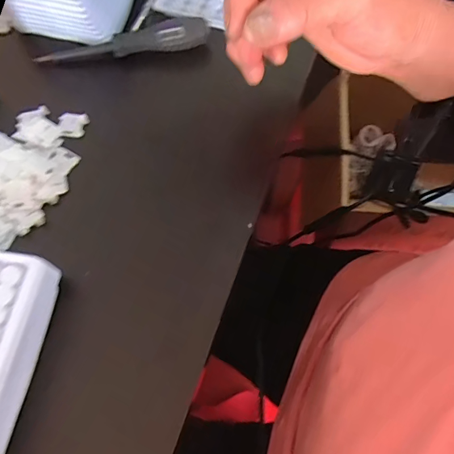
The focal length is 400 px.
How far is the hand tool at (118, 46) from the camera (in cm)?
32.4
